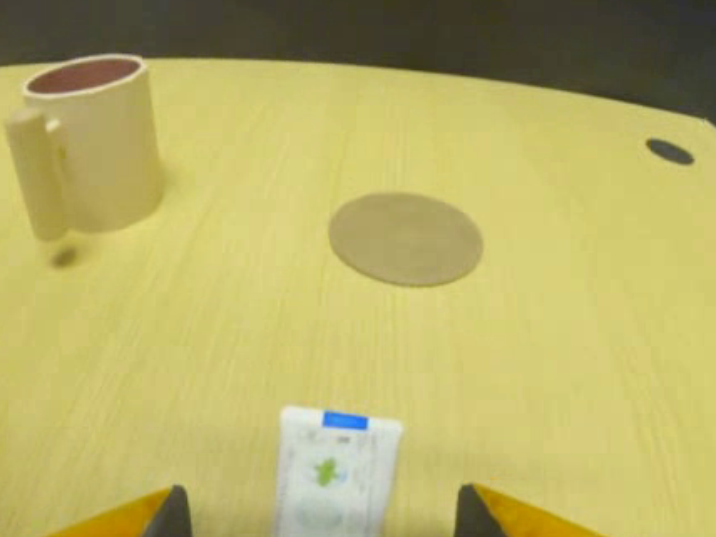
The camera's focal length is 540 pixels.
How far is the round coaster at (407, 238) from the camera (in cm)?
32.3
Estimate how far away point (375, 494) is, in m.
0.178
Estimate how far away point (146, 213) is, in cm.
31.3
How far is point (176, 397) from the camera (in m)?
0.214
